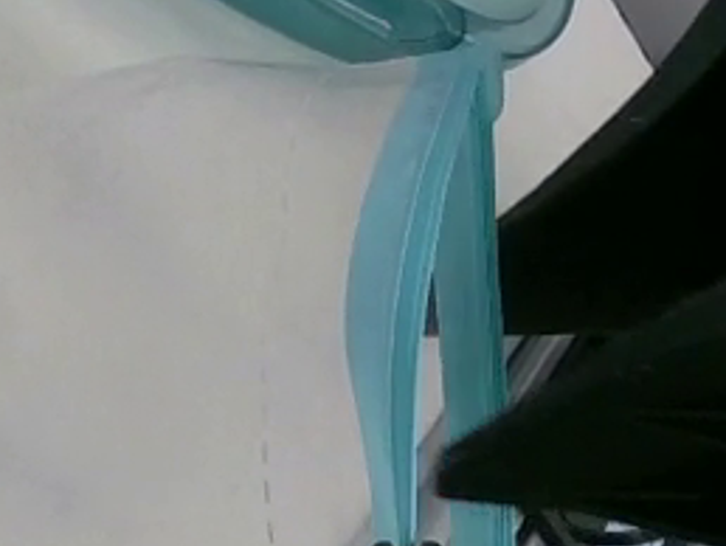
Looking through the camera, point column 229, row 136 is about 0.466 metres away.
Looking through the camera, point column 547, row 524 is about 0.508 metres away.
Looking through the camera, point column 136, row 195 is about 0.423 metres away.
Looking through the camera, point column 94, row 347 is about 0.387 metres away.
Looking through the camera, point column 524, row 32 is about 0.489 metres away.
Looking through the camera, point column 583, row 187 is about 0.246 metres away.
